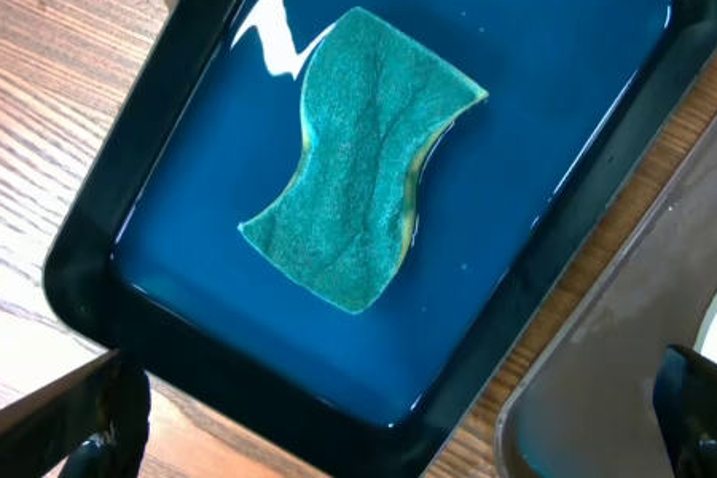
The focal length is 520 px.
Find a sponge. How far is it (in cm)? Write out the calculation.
Position in the image: (386, 94)
Endpoints: (296, 280), (415, 43)
Size in pixels = √((415 − 296)² + (280 − 43)²) = 265 px
Actual size ≈ 11.1 cm
Depth = focal length × actual size ÷ size in pixels = 520 × 11.1 ÷ 265 = 21.8 cm
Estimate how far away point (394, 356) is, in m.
0.257
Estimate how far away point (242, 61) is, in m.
0.237
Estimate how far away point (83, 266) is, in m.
0.234
